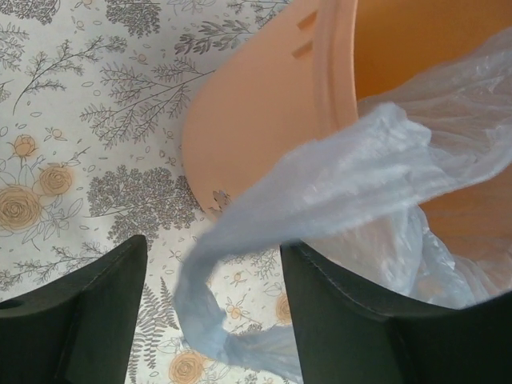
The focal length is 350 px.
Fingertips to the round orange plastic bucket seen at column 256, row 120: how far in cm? 10cm
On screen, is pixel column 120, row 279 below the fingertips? yes
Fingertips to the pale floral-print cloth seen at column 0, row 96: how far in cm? 26cm
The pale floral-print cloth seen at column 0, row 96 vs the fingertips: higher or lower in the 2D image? higher
